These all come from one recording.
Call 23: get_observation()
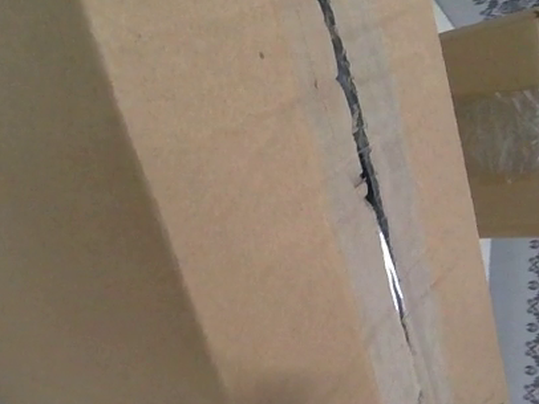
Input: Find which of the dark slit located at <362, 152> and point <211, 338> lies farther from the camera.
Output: Comparing how far the dark slit located at <362, 152> and point <211, 338> are from the camera, the farther is the dark slit located at <362, 152>.
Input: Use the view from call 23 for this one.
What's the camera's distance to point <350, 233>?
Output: Measured from the camera, point <350, 233> is 13.3cm away.
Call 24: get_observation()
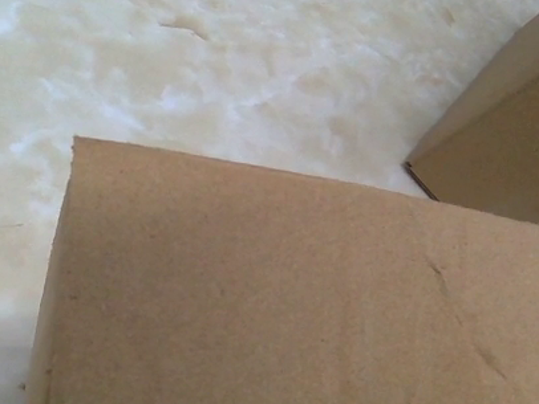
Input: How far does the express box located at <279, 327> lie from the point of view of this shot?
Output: From the viewpoint of this photo, the express box located at <279, 327> is 8.0cm away.
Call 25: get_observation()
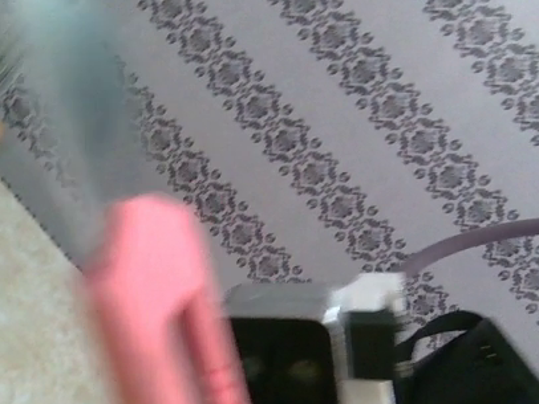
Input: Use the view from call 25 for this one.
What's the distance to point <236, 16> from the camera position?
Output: From where the picture was taken, point <236, 16> is about 71.7cm away.
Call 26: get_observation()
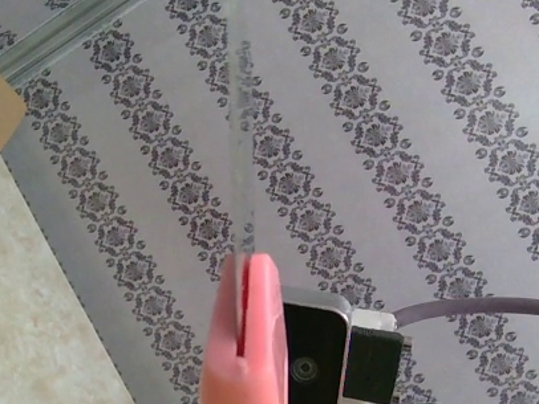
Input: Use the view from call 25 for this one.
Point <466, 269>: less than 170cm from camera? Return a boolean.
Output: true
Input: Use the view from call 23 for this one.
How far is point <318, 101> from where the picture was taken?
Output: Point <318, 101> appears at a camera distance of 12.6cm.
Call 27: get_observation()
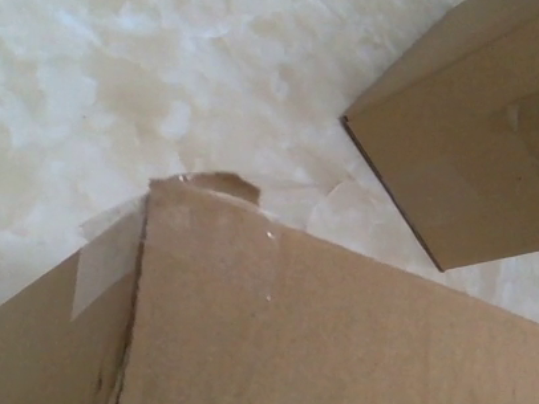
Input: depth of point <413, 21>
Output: From where the picture was taken, point <413, 21> is about 45.3cm away.
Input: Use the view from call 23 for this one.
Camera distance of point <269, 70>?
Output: Seen from the camera, point <269, 70> lies at a depth of 11.3cm.
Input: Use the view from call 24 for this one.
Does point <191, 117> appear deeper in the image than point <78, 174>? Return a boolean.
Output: true
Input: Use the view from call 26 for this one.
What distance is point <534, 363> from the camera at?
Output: Point <534, 363> is at a depth of 70.2cm.
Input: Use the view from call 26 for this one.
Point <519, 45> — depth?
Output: In camera coordinates, point <519, 45> has a depth of 70.4cm.
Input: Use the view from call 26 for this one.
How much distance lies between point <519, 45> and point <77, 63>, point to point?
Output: The estimated distance from point <77, 63> to point <519, 45> is 61.3cm.
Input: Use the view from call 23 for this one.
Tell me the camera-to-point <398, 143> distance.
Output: Measured from the camera, point <398, 143> is 15.7cm away.
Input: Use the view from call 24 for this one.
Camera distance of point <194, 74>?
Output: The depth of point <194, 74> is 29.5cm.
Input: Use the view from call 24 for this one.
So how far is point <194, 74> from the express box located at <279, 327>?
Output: The vector from point <194, 74> to the express box located at <279, 327> has a length of 23.7cm.
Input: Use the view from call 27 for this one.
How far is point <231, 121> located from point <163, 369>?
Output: Measured point to point, point <231, 121> and point <163, 369> are 24.1cm apart.
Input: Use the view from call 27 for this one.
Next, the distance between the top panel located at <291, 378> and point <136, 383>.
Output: The 3D distance between the top panel located at <291, 378> and point <136, 383> comes to 2.4cm.
